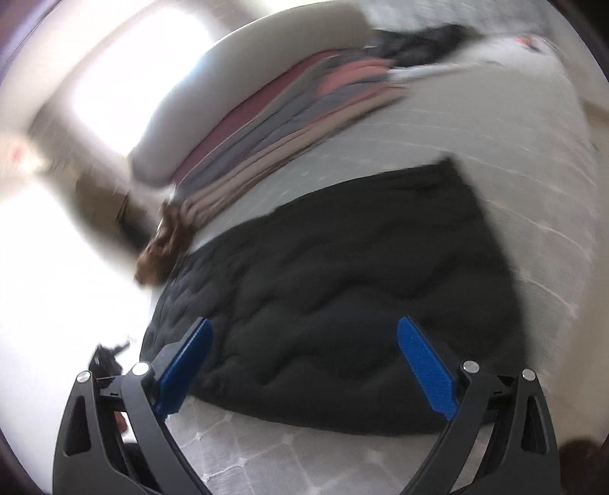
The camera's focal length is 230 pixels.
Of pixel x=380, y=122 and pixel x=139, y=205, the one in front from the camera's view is pixel x=380, y=122.
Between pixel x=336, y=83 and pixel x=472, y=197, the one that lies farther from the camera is pixel x=336, y=83.
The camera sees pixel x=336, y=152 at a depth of 0.571 metres.
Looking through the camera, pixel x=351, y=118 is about 0.556 metres away.
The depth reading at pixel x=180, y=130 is 0.517 metres.
